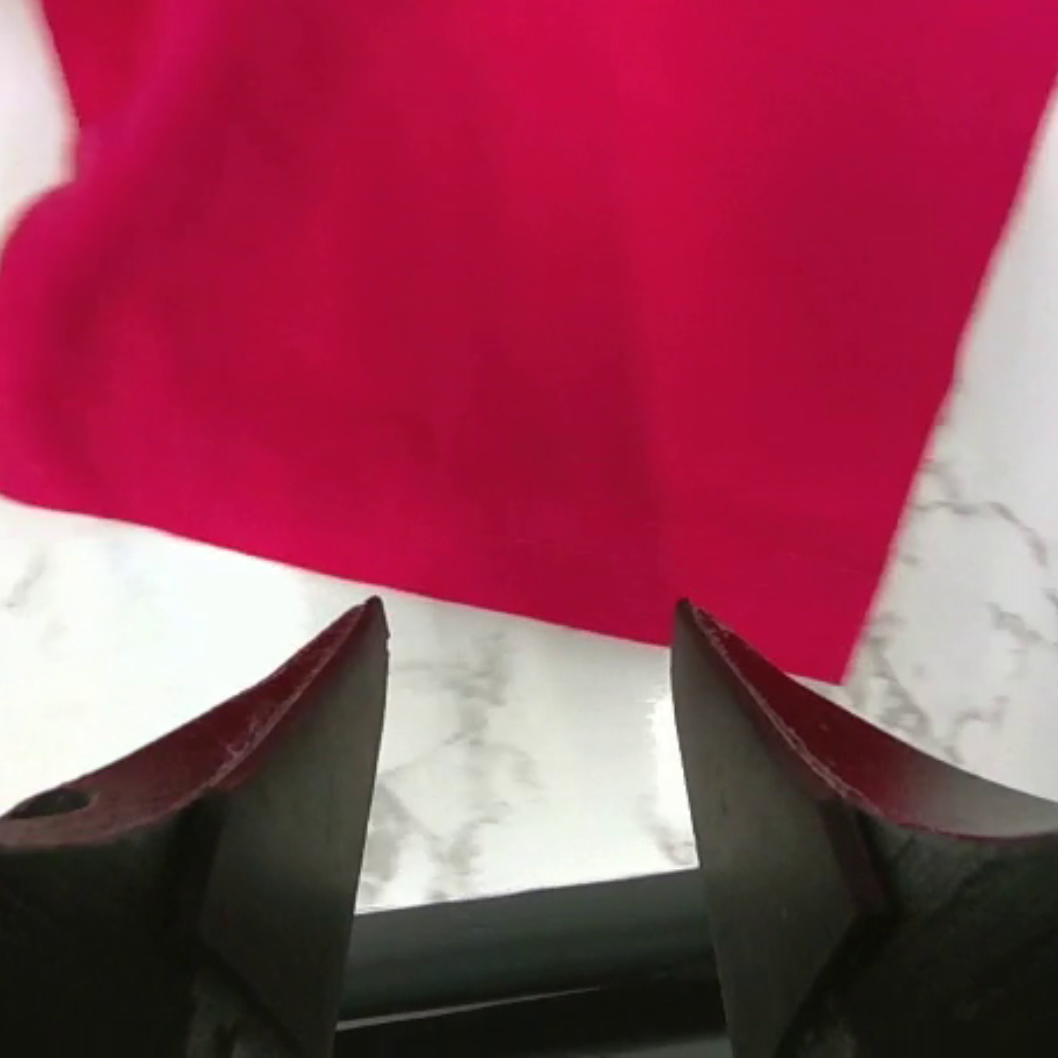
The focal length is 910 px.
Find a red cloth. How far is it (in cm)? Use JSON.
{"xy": [522, 277], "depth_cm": 16.8}
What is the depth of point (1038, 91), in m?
0.166
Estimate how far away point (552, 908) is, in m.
0.191
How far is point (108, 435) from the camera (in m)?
0.169
